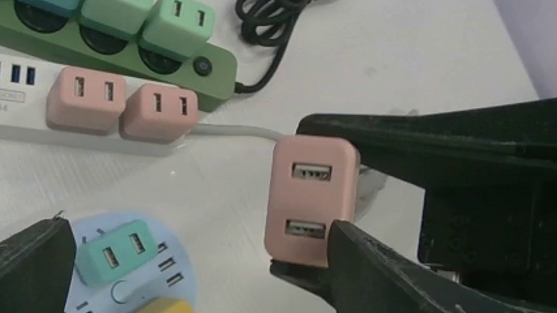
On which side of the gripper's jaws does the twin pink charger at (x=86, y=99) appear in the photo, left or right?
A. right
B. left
B
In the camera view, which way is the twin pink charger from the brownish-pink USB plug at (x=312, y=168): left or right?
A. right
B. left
B
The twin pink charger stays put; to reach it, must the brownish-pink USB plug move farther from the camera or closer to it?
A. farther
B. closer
A
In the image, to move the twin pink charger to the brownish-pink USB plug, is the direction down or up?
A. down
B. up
A
